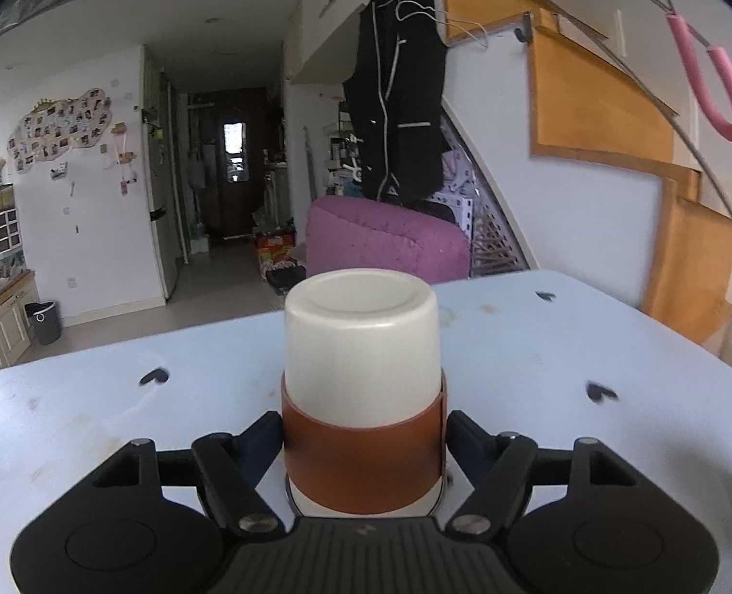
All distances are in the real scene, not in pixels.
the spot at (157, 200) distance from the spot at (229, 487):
2752 mm
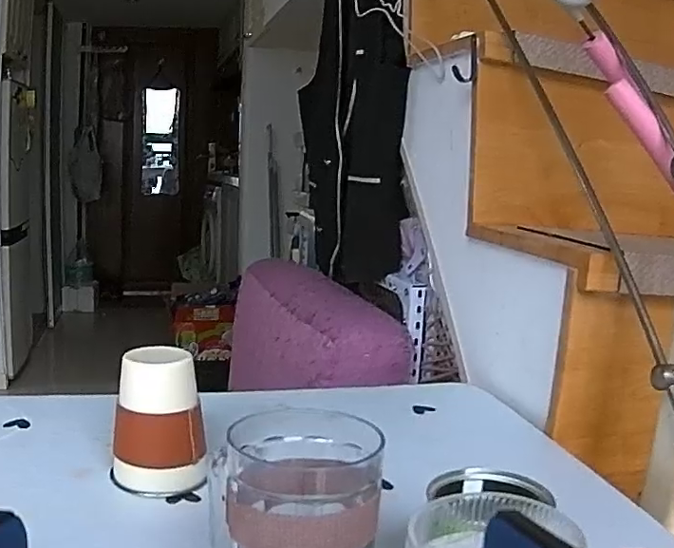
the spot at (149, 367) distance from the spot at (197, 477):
97 mm
